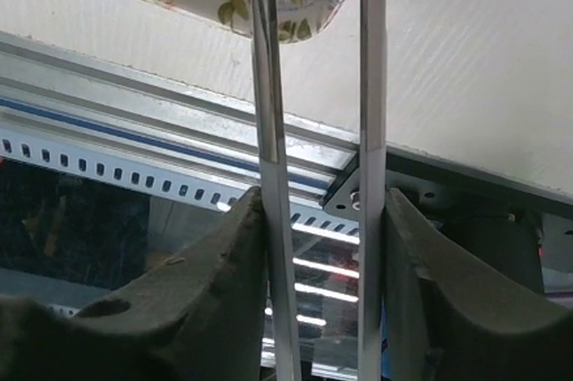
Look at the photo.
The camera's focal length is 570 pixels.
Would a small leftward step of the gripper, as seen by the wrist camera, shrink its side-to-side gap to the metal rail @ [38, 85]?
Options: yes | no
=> yes
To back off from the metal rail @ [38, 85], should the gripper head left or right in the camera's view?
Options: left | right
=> right
